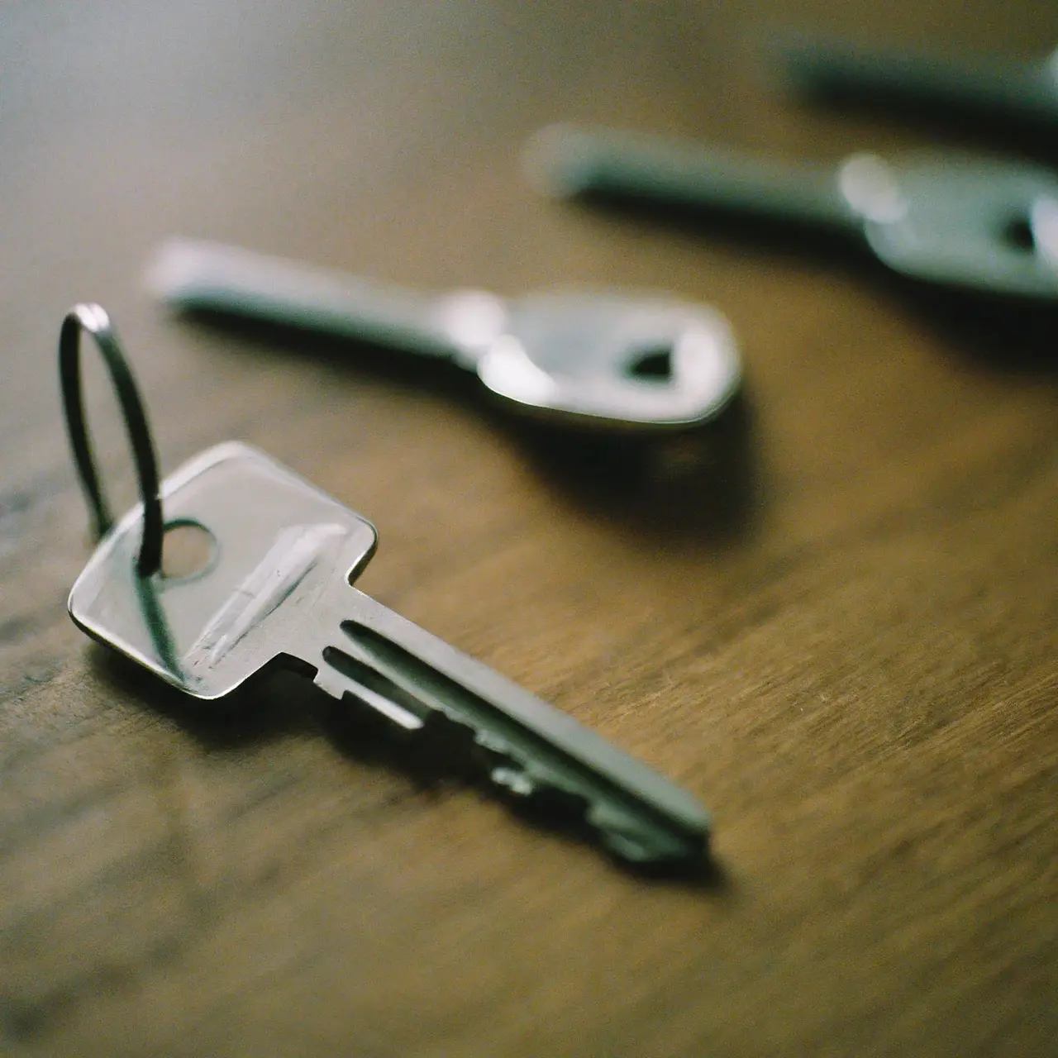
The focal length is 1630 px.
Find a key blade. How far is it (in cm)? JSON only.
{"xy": [513, 734], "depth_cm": 11.3}
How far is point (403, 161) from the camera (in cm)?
16.5
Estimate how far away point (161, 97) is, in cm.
17.2
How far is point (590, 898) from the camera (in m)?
0.11
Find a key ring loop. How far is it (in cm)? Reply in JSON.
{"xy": [133, 427], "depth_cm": 11.5}
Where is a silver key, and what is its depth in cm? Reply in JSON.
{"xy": [355, 649], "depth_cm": 11.6}
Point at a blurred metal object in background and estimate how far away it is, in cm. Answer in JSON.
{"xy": [491, 333], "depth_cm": 14.3}
